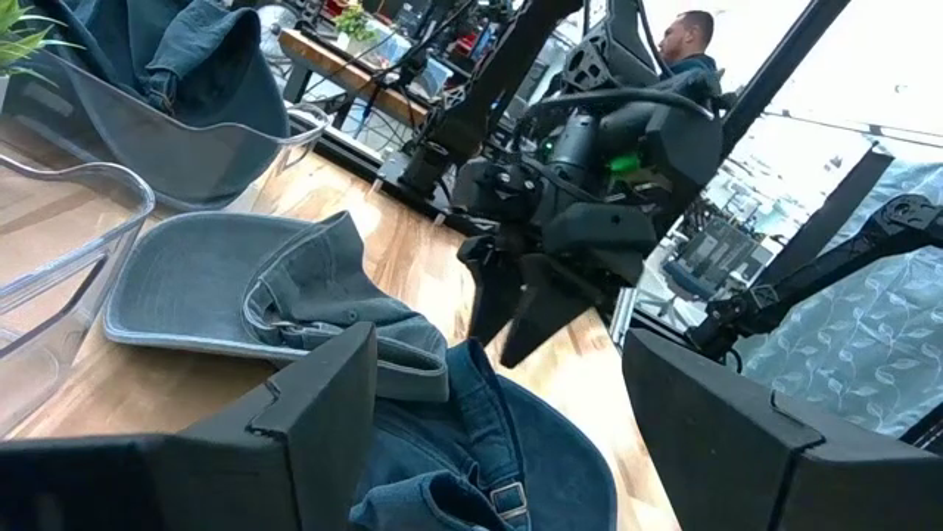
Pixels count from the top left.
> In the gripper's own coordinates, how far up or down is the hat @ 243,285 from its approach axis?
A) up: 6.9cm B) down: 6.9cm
B)
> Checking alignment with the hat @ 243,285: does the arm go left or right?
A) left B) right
A)
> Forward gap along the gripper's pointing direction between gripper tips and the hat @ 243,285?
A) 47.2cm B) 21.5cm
B)
